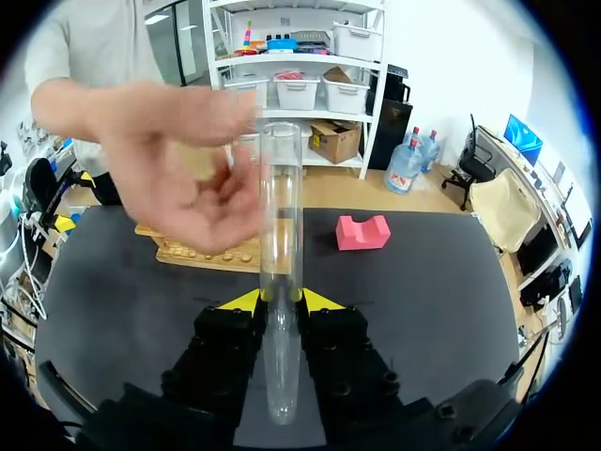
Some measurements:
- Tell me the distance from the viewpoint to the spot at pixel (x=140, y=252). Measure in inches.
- It's roughly 11.8 in from the lens.
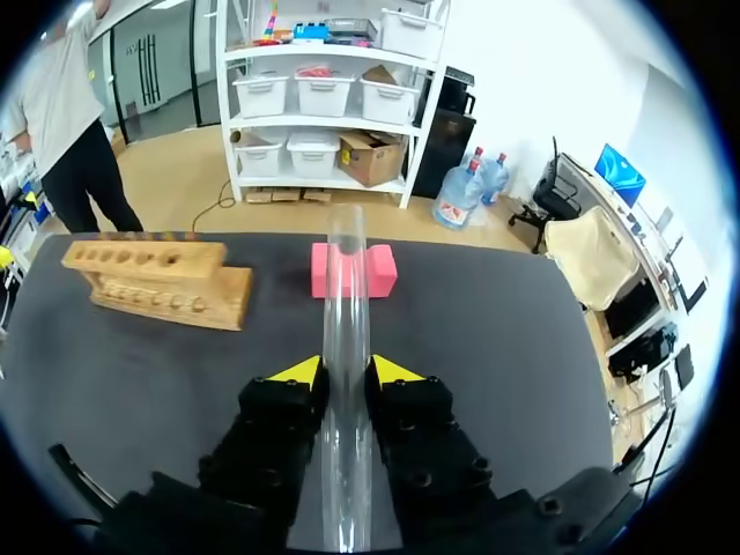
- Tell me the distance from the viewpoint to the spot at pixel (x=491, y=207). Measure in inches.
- It's roughly 72.6 in from the lens.
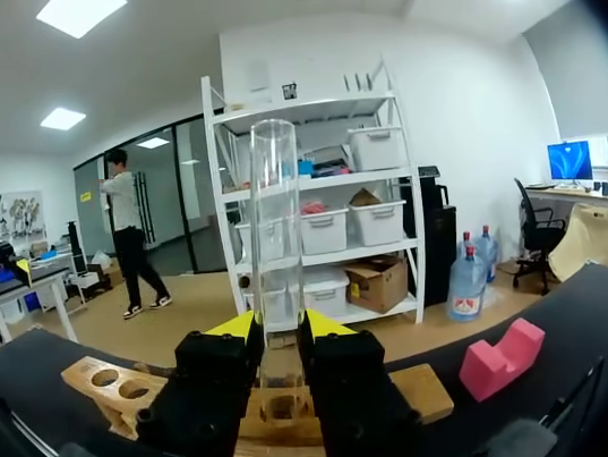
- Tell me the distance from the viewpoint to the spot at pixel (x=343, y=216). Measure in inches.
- It's roughly 50.3 in from the lens.
